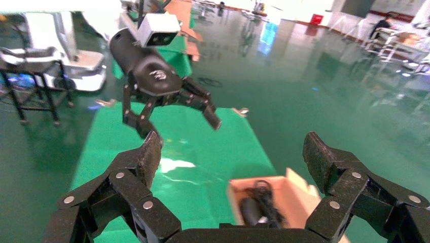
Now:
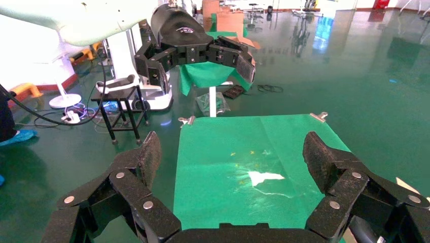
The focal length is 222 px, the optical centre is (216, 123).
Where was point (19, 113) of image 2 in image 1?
out of view
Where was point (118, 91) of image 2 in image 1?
[34, 64]
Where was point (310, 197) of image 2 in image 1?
[214, 184]
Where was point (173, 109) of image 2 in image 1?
[105, 92]
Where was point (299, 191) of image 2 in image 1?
[206, 179]
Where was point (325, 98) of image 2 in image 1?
[259, 98]
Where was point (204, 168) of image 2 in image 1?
[114, 153]
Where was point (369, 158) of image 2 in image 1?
[287, 154]
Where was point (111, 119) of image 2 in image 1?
[23, 95]
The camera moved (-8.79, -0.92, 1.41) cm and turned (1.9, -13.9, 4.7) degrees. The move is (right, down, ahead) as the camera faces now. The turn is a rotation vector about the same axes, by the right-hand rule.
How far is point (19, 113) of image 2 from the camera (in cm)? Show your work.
In image 1: out of view, so can't triangulate
Estimated depth ≈ 183.5 cm
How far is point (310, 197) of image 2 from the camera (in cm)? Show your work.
In image 1: (214, 184)
Lens distortion: small
Without the rotation = (214, 184) rotated by (-1.9, 13.9, -4.7) degrees = (275, 192)
Disparity in x = 275 - 310 = -35 px
Pixels from centre = 275 - 216 = 59 px
Depth = (focal length × move right - pixels from centre × move ahead) / disparity = (222 × (-8.79) - 59 × 1.41) / (-35) = (-1951.38 - 83.19) / (-35) = -2034.57 / (-35) = 58.1 cm
